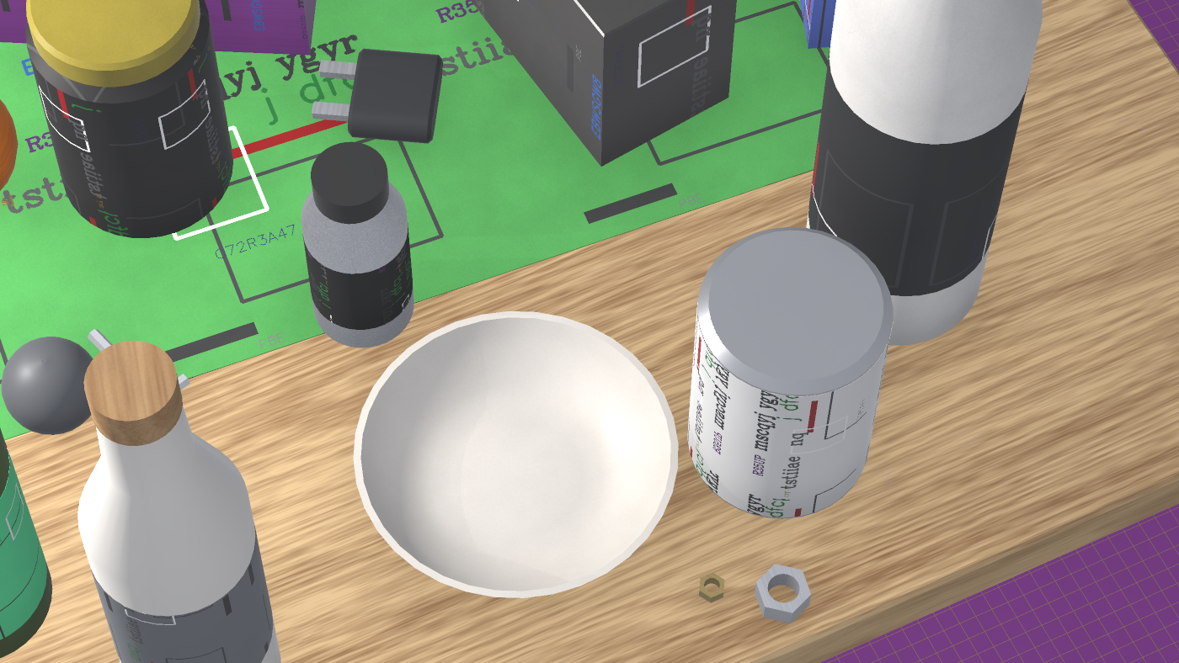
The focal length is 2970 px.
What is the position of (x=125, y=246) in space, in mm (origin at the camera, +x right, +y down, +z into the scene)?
(-196, -36, 1260)

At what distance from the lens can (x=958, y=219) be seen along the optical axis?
3.807 feet

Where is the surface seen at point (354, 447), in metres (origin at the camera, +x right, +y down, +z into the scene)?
(-0.093, 0.046, 1.181)

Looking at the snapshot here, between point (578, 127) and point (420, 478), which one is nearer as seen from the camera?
point (420, 478)

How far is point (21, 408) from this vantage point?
3.896 ft

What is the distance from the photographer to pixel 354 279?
118.8 centimetres

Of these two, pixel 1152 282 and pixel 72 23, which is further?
pixel 1152 282

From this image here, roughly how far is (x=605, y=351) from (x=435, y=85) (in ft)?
0.511

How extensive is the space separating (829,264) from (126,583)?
293 millimetres

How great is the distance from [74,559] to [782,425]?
0.290 m

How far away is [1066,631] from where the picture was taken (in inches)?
85.49

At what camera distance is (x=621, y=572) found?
3.888 feet

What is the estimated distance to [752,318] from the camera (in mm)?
1117

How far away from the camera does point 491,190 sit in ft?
4.185

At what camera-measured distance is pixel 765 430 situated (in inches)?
44.57

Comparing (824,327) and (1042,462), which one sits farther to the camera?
(1042,462)

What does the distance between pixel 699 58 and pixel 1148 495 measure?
0.857ft
